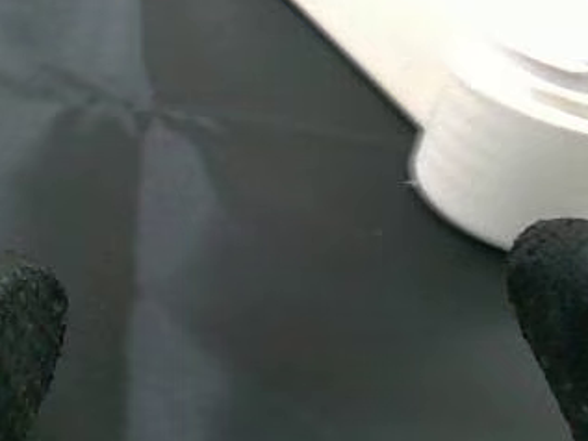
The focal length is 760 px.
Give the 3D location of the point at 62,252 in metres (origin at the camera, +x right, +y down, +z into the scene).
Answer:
(-0.049, 0.007, 0.155)

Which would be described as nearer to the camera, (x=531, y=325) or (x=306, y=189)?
(x=531, y=325)

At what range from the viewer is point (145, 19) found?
25.4 centimetres

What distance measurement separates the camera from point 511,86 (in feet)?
0.56

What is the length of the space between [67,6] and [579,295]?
0.692 feet

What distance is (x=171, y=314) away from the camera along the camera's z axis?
0.495 ft

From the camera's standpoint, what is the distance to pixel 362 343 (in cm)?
15.8

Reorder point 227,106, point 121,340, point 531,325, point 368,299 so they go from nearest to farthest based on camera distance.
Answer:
1. point 531,325
2. point 121,340
3. point 368,299
4. point 227,106

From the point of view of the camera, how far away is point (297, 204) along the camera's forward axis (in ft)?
0.63

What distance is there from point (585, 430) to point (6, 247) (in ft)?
0.37

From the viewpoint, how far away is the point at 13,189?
0.17 m

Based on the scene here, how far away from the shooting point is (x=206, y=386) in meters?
0.14

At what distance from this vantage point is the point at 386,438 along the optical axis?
5.52 inches

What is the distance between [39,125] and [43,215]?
37 mm

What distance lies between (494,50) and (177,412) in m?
0.11

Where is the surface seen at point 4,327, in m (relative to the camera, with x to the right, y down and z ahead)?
(-0.032, 0.012, 0.080)

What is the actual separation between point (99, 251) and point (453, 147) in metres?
0.09

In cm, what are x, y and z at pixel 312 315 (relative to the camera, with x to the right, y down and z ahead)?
(0.4, 2.0, 16.1)

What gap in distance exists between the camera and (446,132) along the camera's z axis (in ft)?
0.62

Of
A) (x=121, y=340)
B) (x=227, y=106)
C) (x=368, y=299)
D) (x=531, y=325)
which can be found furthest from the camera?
(x=227, y=106)

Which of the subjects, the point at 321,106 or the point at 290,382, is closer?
the point at 290,382

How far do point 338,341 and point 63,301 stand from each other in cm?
7.1

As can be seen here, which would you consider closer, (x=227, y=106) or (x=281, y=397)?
(x=281, y=397)
